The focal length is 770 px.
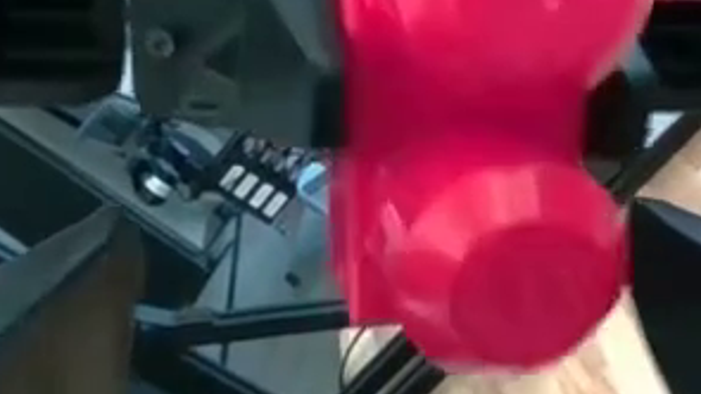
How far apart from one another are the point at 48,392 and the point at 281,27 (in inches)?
1.91

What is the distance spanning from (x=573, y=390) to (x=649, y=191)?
0.541 feet

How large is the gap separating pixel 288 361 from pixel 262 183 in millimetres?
1080

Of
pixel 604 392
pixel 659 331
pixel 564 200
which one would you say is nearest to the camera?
pixel 564 200

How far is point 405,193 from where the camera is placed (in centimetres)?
8.3

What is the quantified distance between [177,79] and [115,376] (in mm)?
63

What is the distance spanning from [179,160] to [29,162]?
239.6cm

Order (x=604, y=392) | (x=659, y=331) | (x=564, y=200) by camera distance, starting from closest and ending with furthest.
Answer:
(x=564, y=200), (x=659, y=331), (x=604, y=392)

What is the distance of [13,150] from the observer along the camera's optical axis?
381.0 cm

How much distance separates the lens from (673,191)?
23.07 inches

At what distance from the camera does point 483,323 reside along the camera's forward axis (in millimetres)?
81

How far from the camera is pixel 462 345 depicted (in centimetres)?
8.2

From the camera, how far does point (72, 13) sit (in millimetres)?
158

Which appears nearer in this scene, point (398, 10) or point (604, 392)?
point (398, 10)

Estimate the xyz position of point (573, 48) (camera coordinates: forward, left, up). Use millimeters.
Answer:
(78, -23, 15)

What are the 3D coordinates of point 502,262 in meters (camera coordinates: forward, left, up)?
(0.078, -0.015, -0.006)

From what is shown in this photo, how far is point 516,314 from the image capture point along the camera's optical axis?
0.267 feet

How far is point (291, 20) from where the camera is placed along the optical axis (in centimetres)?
9.2

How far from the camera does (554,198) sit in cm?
7.9

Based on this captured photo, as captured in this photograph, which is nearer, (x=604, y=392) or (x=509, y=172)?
(x=509, y=172)

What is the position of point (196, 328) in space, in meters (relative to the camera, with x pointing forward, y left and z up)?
(0.649, 0.128, -0.107)

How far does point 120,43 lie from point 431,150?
103 mm

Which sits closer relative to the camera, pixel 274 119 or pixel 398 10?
pixel 398 10
